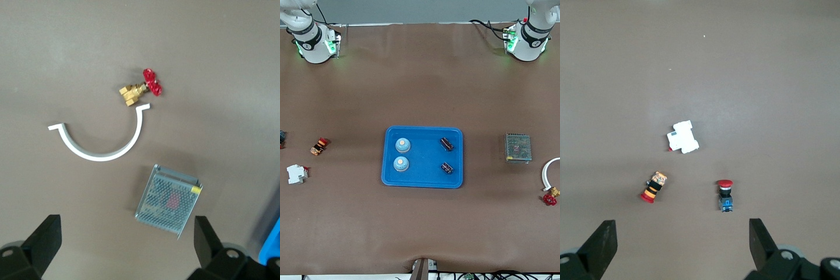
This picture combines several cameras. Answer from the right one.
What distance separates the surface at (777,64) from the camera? roughly 624 mm
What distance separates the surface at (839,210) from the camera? roughly 657 mm
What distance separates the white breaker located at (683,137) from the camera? roughly 564 mm
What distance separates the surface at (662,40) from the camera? roughly 586 mm
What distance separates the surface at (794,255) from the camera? roughly 103 mm
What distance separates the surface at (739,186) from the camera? roughly 620 mm
